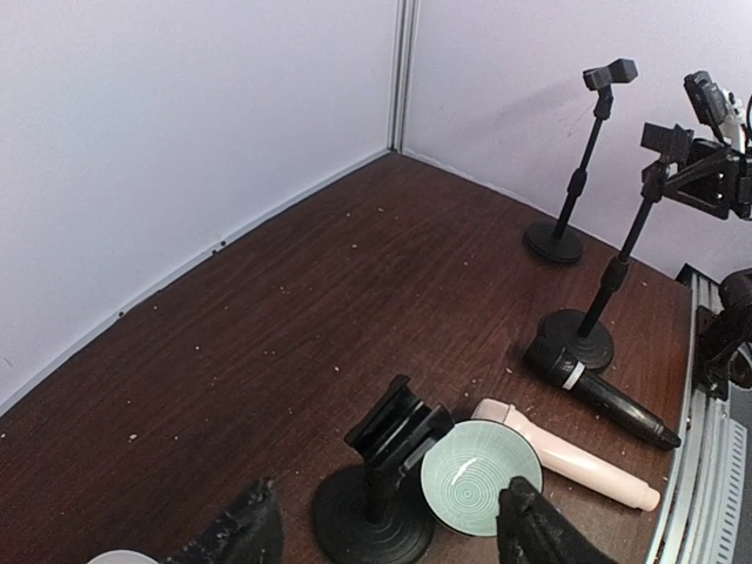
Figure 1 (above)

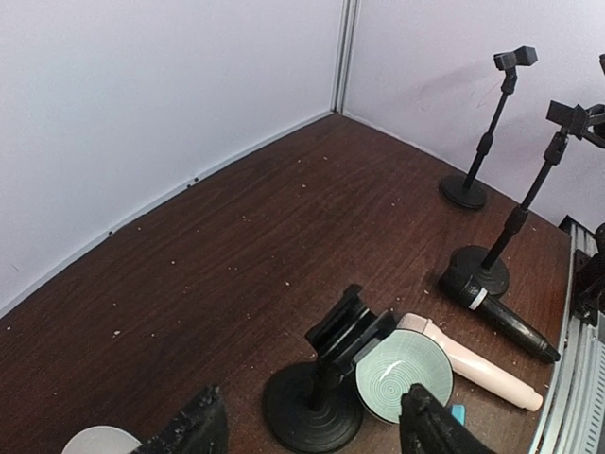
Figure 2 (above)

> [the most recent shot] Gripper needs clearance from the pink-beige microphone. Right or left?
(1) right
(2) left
2
